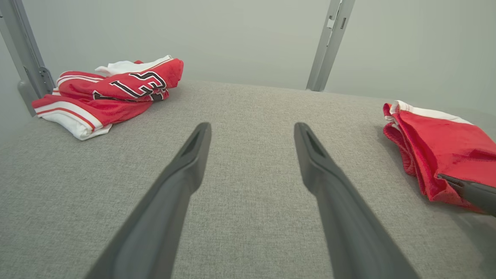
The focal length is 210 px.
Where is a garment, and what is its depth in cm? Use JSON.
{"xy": [93, 101], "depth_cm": 29.5}
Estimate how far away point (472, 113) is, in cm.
49.2
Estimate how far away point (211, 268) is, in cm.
17.4
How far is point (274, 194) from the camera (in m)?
0.23
